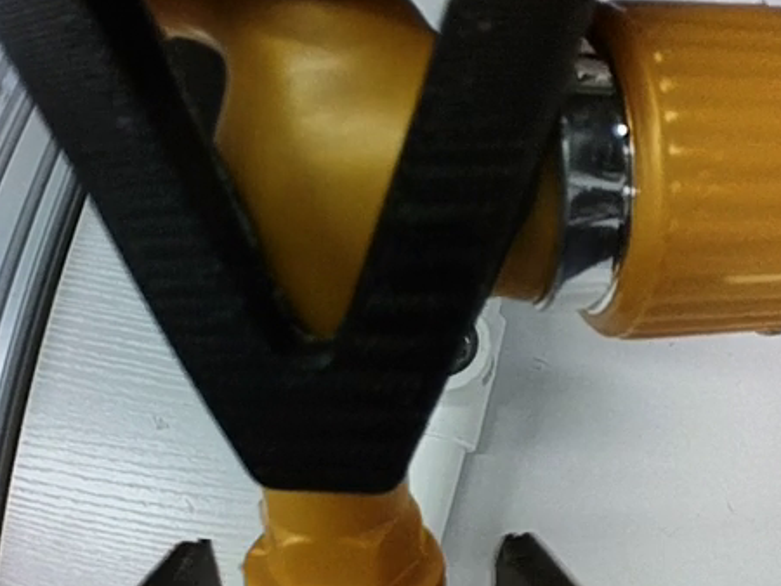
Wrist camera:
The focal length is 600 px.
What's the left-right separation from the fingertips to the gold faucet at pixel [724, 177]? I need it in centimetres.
3.5 centimetres right.
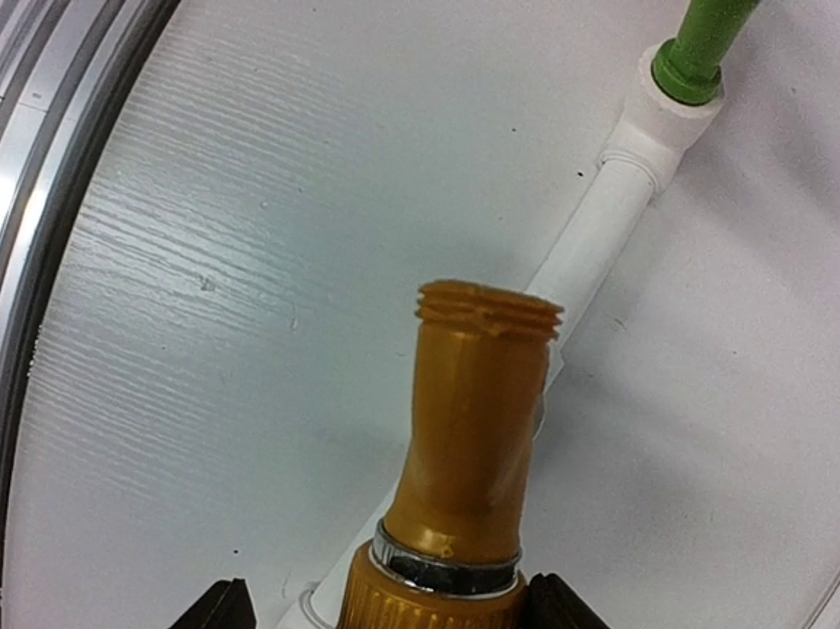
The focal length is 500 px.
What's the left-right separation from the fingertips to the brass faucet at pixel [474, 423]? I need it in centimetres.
1.1 centimetres right.
